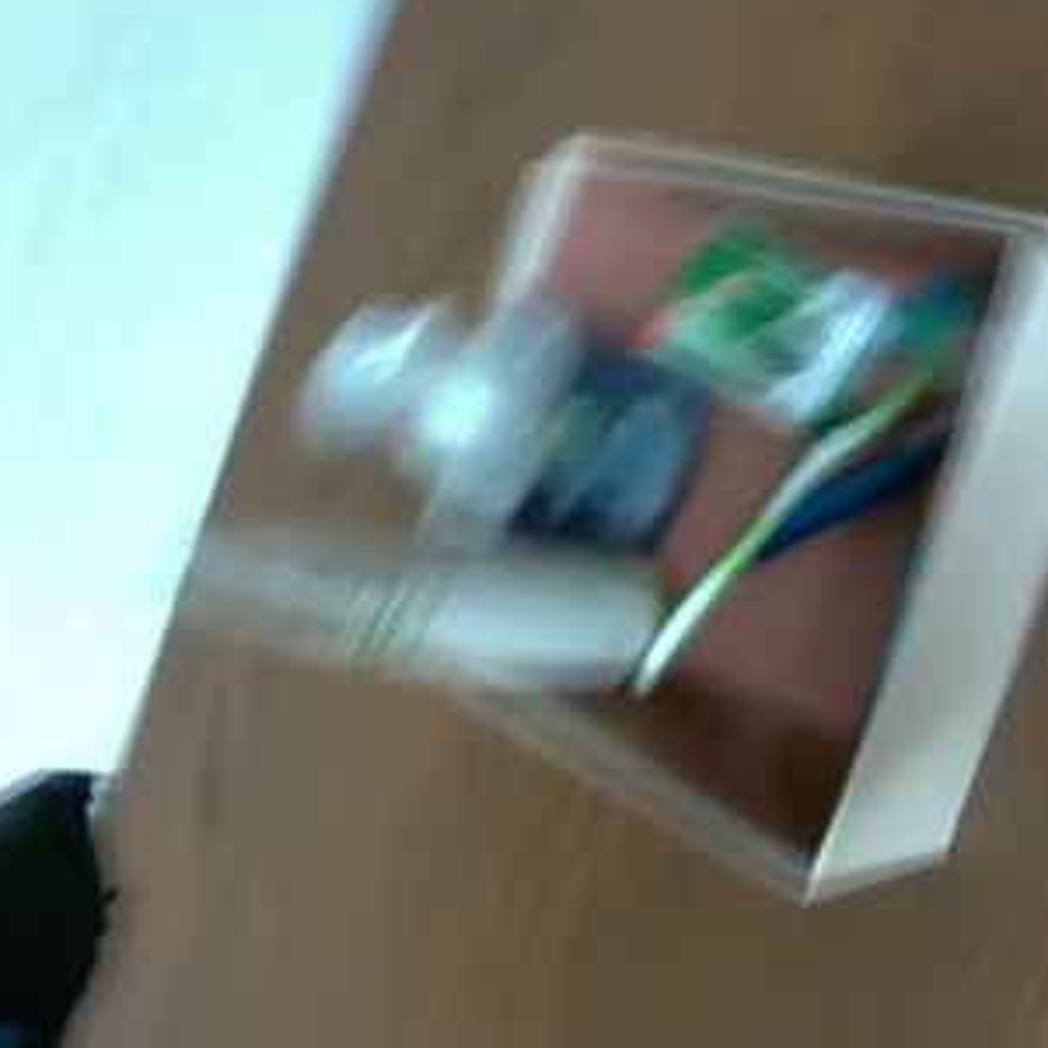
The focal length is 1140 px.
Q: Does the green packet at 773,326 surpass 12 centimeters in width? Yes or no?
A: No
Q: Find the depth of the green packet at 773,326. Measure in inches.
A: Approximately 16.3 inches
